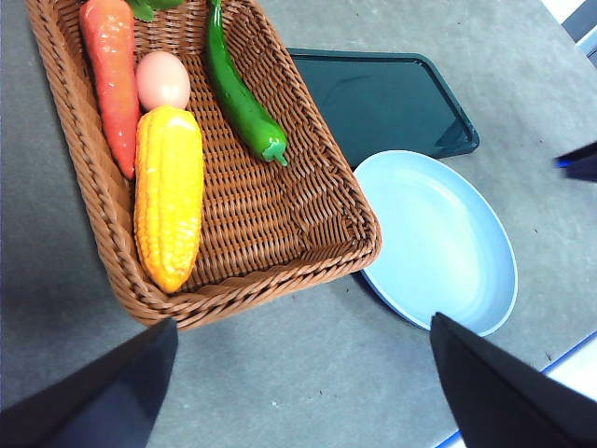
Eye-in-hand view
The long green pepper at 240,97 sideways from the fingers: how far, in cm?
6 cm to the left
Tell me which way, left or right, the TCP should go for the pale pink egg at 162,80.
left
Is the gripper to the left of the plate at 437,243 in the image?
yes
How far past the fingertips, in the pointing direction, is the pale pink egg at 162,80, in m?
~0.25 m
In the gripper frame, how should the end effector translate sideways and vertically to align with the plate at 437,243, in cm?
14 cm to the right, 10 cm down
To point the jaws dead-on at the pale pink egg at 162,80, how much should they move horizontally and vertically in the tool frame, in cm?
11 cm to the left, 6 cm up
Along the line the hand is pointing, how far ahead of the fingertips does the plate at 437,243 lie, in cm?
~30 cm
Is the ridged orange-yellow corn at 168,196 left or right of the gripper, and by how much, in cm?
9 cm to the left
